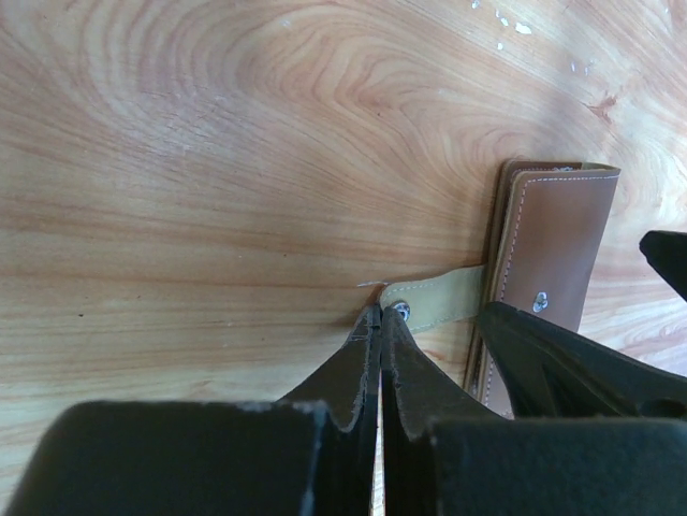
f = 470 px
> Calculate the distance from the spot at x=259, y=350 to the spot at x=331, y=43. In centimeters, please. A rough figure will do.
8 cm
> How far into the scene is the spot at x=235, y=259, counting from the camera (centimeters)? A rough figure will do.
12 cm
> Tell me the depth offset from the spot at x=259, y=350 to the spot at x=549, y=226. In centimeters, please. A rough figure will do.
4 cm
> Depth to the spot at x=516, y=56, please. In centimeters, please. A rough figure will do.
16 cm
